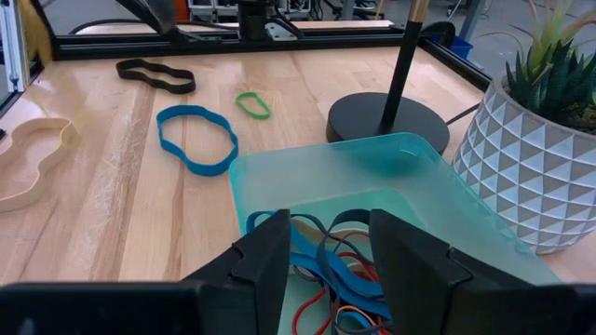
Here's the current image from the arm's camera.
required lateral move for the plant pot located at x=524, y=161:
right
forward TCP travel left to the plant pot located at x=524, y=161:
12.2 centimetres
